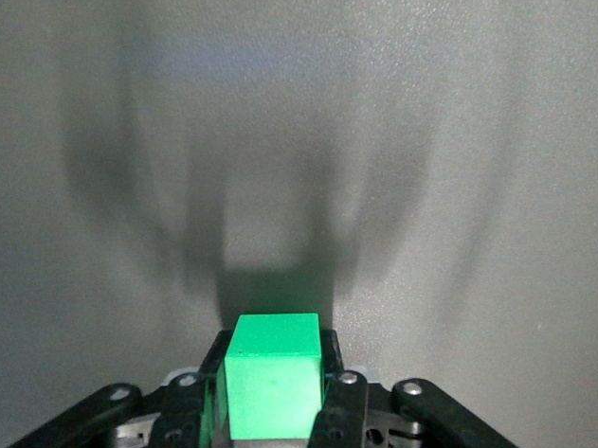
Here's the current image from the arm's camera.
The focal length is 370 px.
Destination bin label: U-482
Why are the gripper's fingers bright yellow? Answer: They aren't yellow; they're black.
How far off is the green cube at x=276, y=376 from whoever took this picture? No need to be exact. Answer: 5 in
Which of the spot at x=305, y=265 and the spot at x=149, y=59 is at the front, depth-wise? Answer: the spot at x=149, y=59
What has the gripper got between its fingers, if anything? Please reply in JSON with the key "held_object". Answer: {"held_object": "green cube"}
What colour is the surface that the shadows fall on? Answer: Grey.
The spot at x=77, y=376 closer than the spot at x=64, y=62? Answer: no
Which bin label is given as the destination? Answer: U-482
